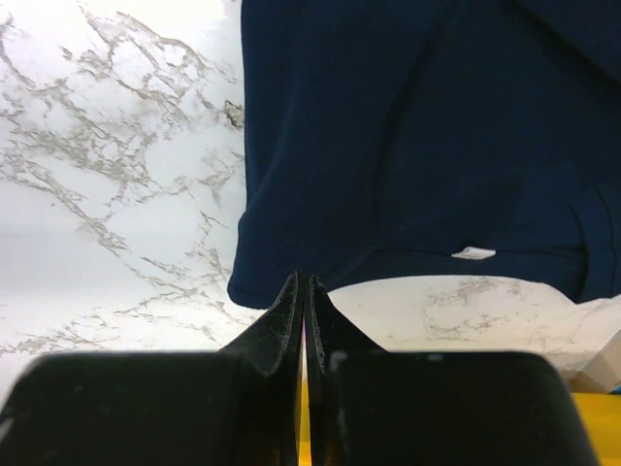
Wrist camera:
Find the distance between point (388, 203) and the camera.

About 17.8cm.

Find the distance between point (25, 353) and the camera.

About 25.5cm.

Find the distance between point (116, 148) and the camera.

About 16.5cm.

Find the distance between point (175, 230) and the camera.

About 19.5cm.

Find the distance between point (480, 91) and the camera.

About 15.0cm.

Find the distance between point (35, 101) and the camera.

About 15.0cm.

